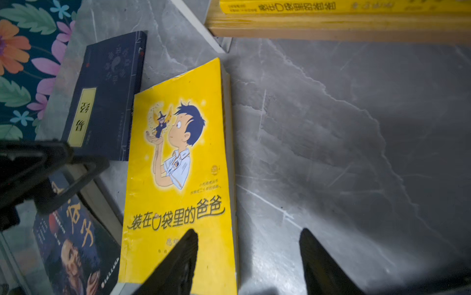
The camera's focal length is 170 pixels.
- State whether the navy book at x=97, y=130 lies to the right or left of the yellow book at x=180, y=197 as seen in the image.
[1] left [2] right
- [1]
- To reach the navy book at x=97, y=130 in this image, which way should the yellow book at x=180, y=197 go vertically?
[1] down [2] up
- [2]
